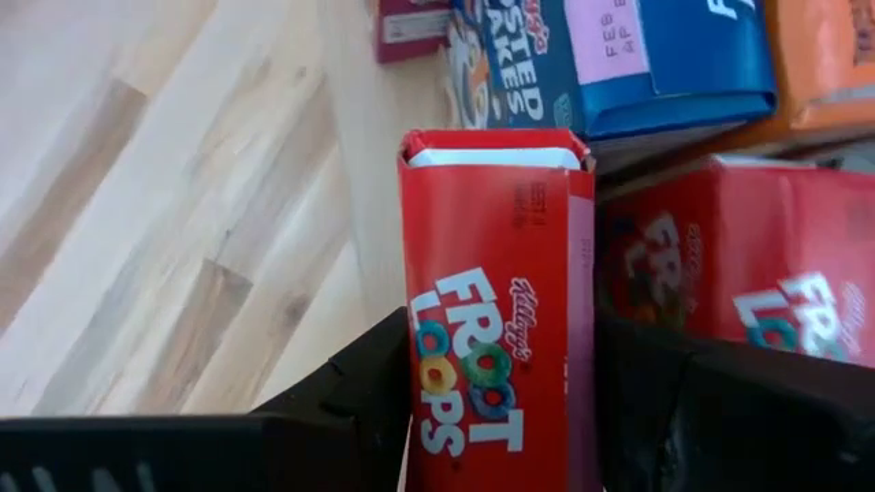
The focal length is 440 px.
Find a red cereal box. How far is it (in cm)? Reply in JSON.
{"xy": [496, 183], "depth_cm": 7.7}
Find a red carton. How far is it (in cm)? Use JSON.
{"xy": [736, 248], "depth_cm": 9.6}
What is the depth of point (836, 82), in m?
0.090
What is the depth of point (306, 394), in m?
0.064
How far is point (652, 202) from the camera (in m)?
0.120
